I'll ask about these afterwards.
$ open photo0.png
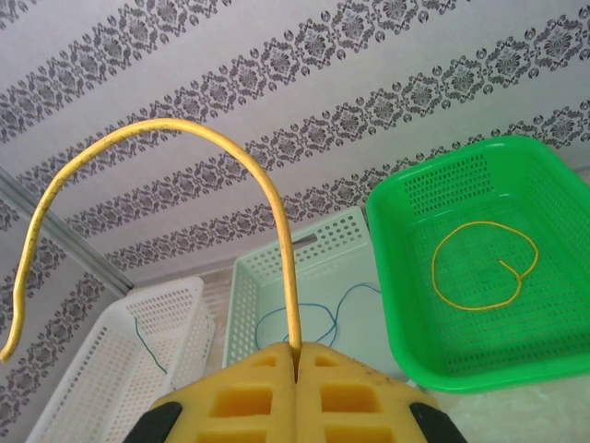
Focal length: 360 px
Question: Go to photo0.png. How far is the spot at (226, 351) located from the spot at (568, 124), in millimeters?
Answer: about 618 mm

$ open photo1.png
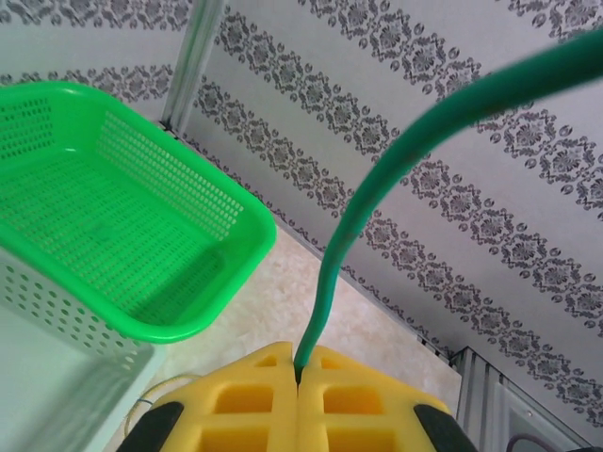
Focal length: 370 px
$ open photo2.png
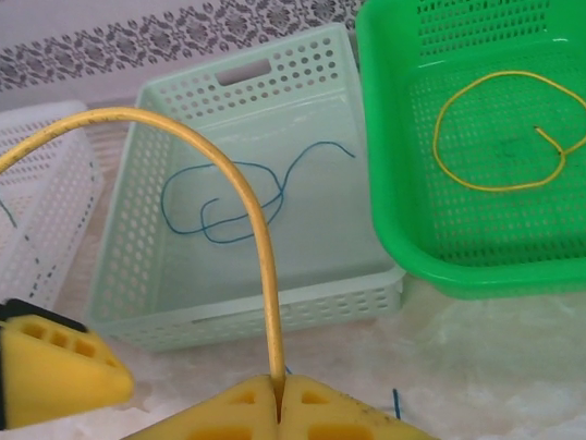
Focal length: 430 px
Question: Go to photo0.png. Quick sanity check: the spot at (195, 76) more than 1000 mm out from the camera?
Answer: no

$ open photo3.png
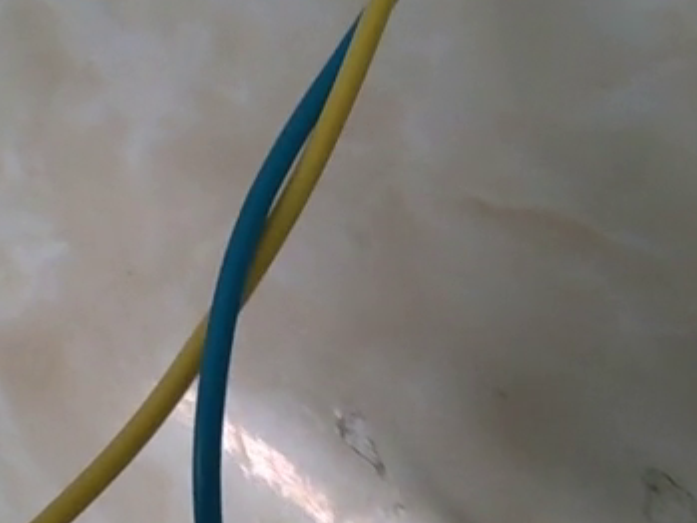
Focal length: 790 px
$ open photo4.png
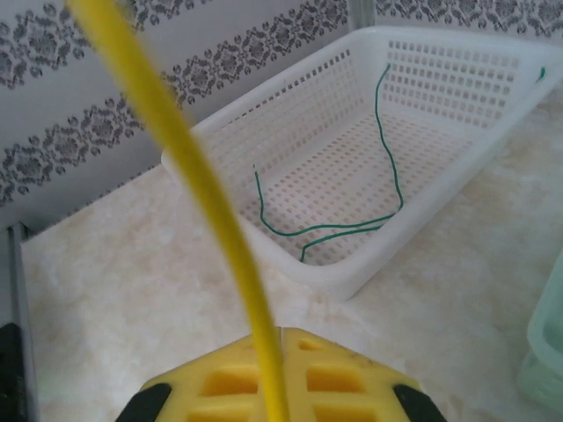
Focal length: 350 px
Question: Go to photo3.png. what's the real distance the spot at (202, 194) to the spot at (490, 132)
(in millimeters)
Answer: about 55 mm

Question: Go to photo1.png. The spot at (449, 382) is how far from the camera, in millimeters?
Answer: about 591 mm

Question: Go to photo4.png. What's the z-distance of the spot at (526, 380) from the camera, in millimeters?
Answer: about 219 mm

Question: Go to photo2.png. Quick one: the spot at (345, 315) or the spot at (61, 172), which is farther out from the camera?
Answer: the spot at (61, 172)

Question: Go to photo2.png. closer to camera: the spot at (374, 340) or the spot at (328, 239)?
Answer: the spot at (374, 340)

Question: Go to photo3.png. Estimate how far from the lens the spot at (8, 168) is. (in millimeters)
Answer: about 170 mm

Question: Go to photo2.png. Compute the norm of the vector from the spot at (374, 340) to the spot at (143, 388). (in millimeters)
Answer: about 209 mm

